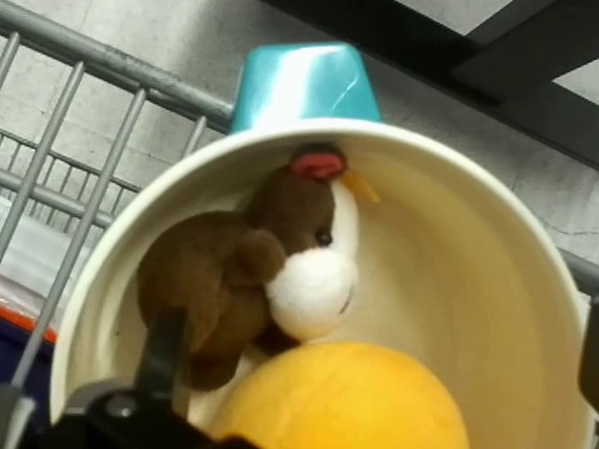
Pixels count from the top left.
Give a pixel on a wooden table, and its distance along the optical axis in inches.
I don't see a wooden table.
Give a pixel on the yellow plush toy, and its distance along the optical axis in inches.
(350, 419), 6.5 inches
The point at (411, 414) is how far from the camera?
6.7 inches.
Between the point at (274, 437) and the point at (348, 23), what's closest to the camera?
The point at (274, 437) is the nearer one.
